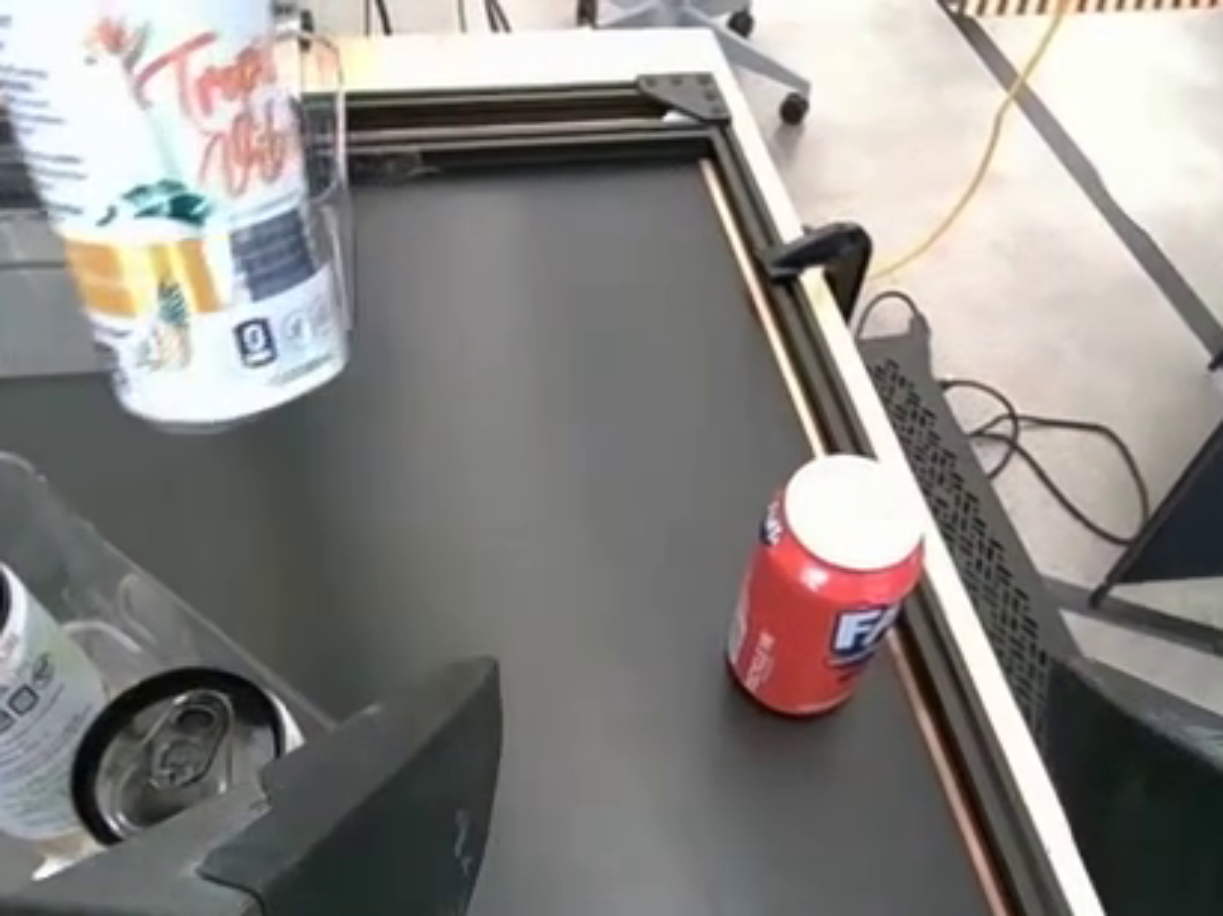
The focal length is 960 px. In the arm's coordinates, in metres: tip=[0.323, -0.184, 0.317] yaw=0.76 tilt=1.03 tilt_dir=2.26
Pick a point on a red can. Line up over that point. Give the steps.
Red can: pixel (834, 566)
Spot straight below the gripper: below the picture
Offset right in the picture: about 0.069 m
Offset up in the picture: about 0.162 m
Picture right, in the arm's axes = (cos(yaw), sin(yaw)) = (cos(0.76), sin(0.76)) = (0.725, 0.689)
Picture up, in the arm's axes = (-sin(yaw), cos(yaw)) = (-0.689, 0.725)
Move = offset right * picture right + offset up * picture up = 0.069 * (0.725, 0.689) + 0.162 * (-0.689, 0.725) = (-0.062, 0.165) m
Target = tip + move = (0.323, -0.184) + (-0.062, 0.165) = (0.261, -0.019) m
Distance to move = sqrt((-0.062)^2 + 0.165^2) = 0.176 m
Lined up before moving (within 0.02 m)? 0.176 >= 0.02, so no
